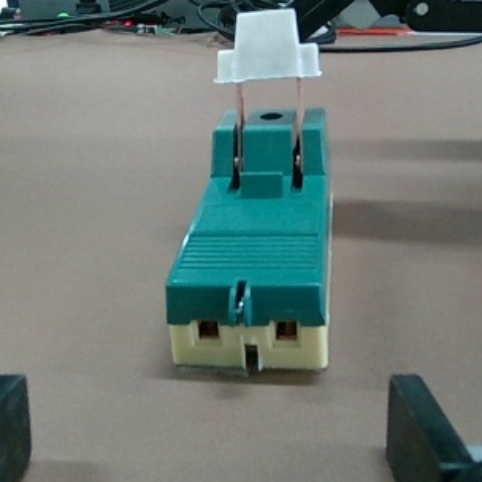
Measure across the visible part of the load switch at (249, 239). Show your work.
Physical size ≈ 10.9 cm
Edge pixels: (246, 370), (255, 12)
Size in pixels = √((255 − 246)² + (370 − 12)²) = 358 px
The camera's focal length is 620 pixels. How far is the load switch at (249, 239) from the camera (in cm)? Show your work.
Depth = focal length × physical size / size in pixels = 620 × 10.9 / 358 = 18.9 cm
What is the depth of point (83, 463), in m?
0.146
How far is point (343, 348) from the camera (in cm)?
18.3
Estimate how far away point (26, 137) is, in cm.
37.8
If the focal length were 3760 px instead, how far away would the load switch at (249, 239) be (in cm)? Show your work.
Depth = focal length × physical size / size in pixels = 3760 × 10.9 / 358 = 114.5 cm
